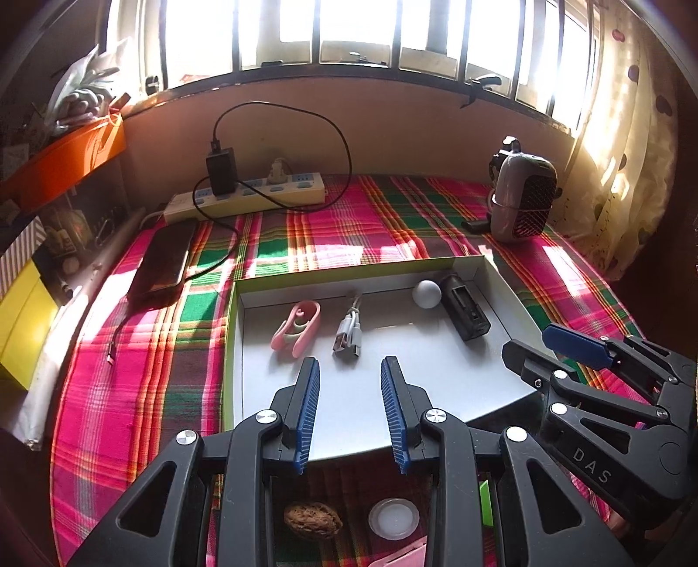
> how wide the pink clip at x=301, y=323 is?
2.4 cm
> Sanity check: how long is the pink clip at x=301, y=323 really?
4.1 cm
